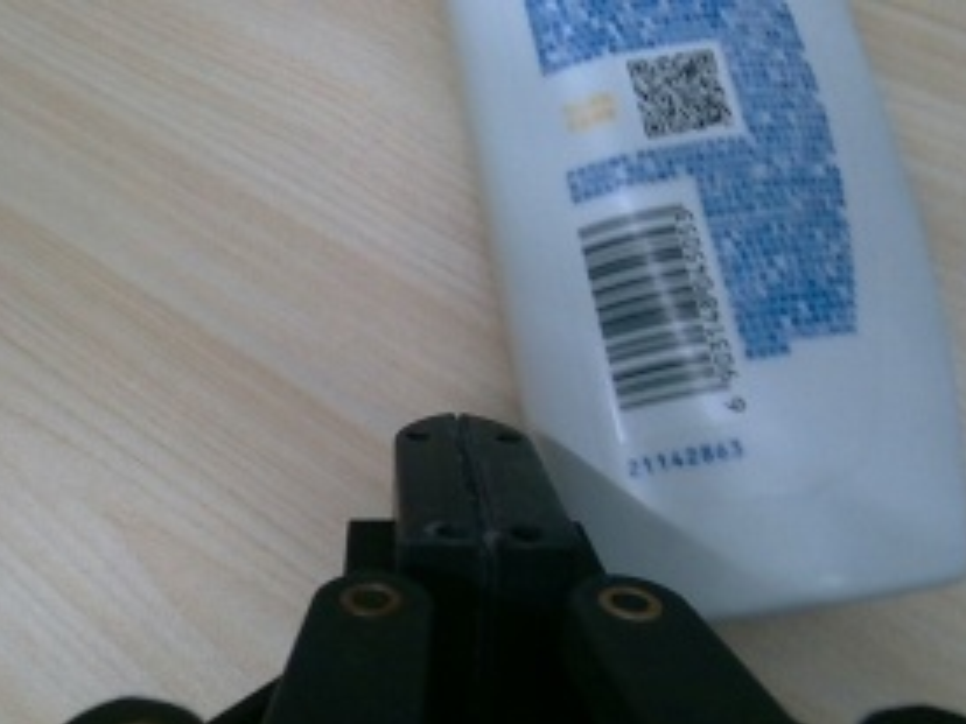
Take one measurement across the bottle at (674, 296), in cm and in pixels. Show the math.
Physical span ≈ 5.7 cm
Edges: (511, 326), (924, 251)
Span in pixels = √((924 - 511)² + (326 - 251)²) = 420 px
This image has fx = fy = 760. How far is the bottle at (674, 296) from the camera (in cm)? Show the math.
Depth = focal length · physical span / span in pixels = 760 · 5.7 / 420 = 10.3 cm
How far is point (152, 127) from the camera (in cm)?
15.9
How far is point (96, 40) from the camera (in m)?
0.166
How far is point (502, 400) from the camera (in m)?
0.134
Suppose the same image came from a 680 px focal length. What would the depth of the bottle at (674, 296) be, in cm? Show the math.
Depth = focal length · physical span / span in pixels = 680 · 5.7 / 420 = 9.2 cm
